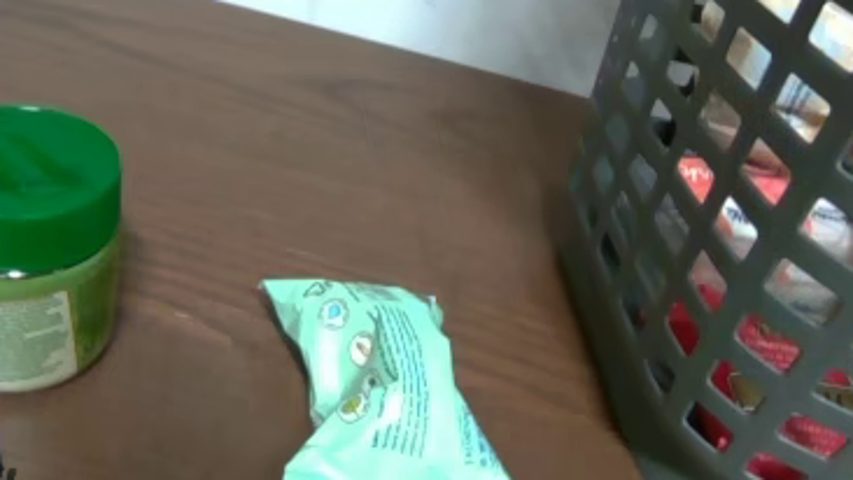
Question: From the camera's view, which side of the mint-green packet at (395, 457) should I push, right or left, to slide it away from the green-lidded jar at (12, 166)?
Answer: Left.

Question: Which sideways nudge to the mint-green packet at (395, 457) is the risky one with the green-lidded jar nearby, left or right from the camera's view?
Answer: Left.

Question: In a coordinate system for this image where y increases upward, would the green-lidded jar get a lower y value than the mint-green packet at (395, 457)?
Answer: No.

